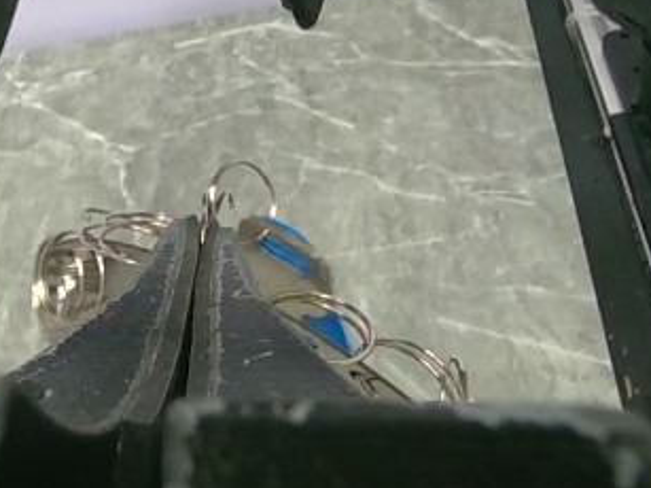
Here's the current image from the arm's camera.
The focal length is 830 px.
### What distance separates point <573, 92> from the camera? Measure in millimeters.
Roughly 598 mm from the viewpoint.

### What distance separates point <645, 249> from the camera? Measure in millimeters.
Roughly 495 mm from the viewpoint.

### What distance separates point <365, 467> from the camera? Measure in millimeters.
Roughly 34 mm from the viewpoint.

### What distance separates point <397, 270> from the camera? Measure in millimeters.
Roughly 519 mm from the viewpoint.

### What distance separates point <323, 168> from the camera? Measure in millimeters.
Roughly 593 mm from the viewpoint.

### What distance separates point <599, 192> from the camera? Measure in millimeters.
Roughly 533 mm from the viewpoint.

